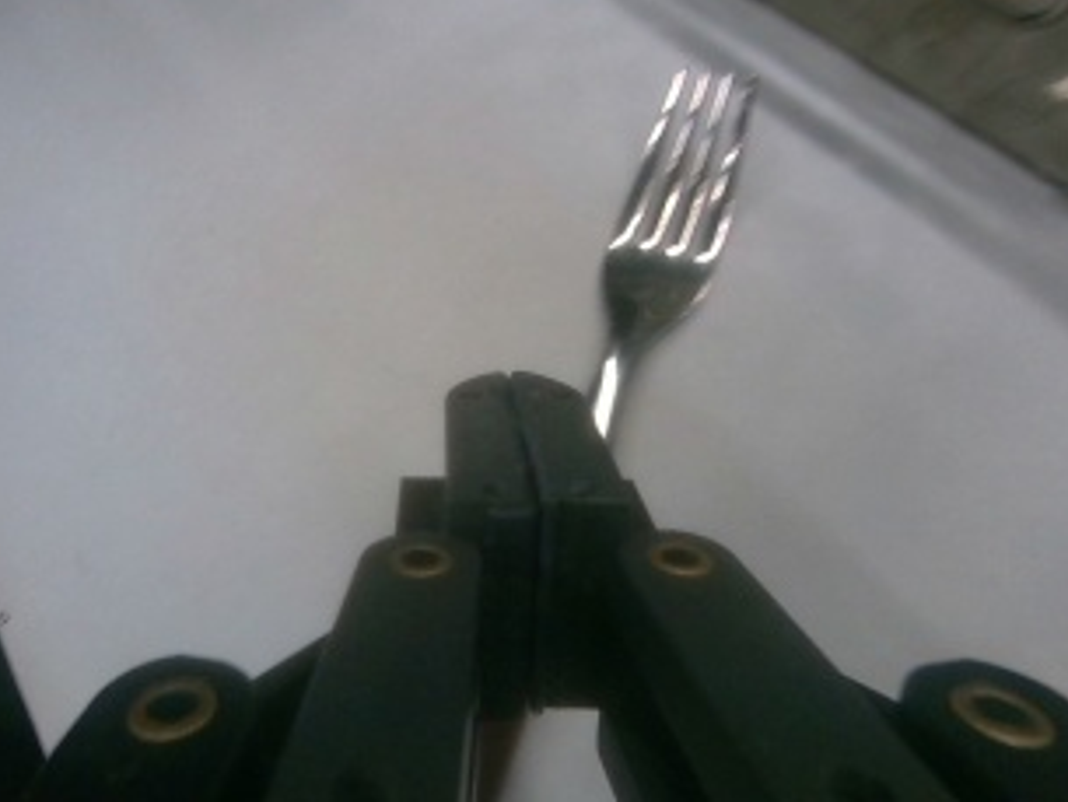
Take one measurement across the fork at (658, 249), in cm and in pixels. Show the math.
Real span ≈ 2.4 cm
Edges: (612, 233), (711, 269)
Span in the image = √((711 − 612)² + (269 − 233)²) = 105 px
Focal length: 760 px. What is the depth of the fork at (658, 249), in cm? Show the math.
Distance from the camera = focal length × real span ÷ span in the image = 760 × 2.4 ÷ 105 = 17.4 cm
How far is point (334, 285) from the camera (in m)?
0.190
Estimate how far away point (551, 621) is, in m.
0.077
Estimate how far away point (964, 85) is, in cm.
17.0
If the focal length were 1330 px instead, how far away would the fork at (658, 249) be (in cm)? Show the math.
Distance from the camera = focal length × real span ÷ span in the image = 1330 × 2.4 ÷ 105 = 30.4 cm
